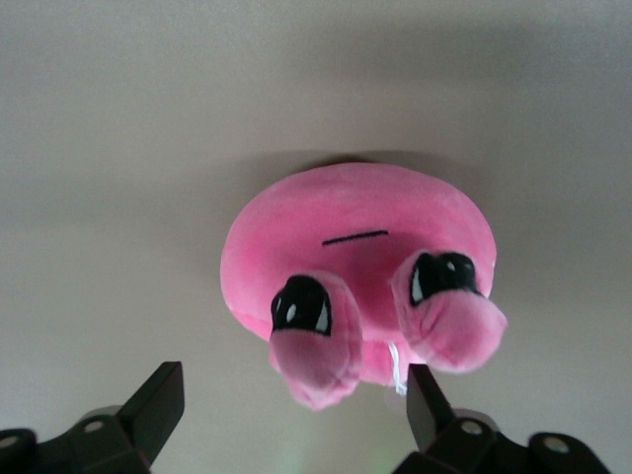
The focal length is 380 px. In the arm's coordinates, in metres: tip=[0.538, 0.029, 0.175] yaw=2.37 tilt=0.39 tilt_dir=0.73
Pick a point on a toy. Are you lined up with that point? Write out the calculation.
Toy: at (358, 264)
Spot straight below the gripper: (312, 217)
Gap right in the picture ≈ 0.029 m
Gap up in the picture ≈ 0.031 m (measured parallel to the ground, though from here the point appears below the landing spot)
Picture right, in the arm's axes = (cos(yaw), sin(yaw)) = (cos(2.37), sin(2.37)) = (-0.717, 0.697)
Picture up, in the arm's axes = (-sin(yaw), cos(yaw)) = (-0.697, -0.717)
Move = gap right × picture right + gap up × picture up = 0.029 × (-0.717, 0.697) + 0.031 × (-0.697, -0.717) = (-0.042, -0.002) m
Target = tip + move = (0.538, 0.029) + (-0.042, -0.002) = (0.496, 0.027) m
Distance to move = √((-0.042)² + (-0.002)²) = 0.042 m
Lined up (within 0.02 m)? 0.042 ≥ 0.02, so no
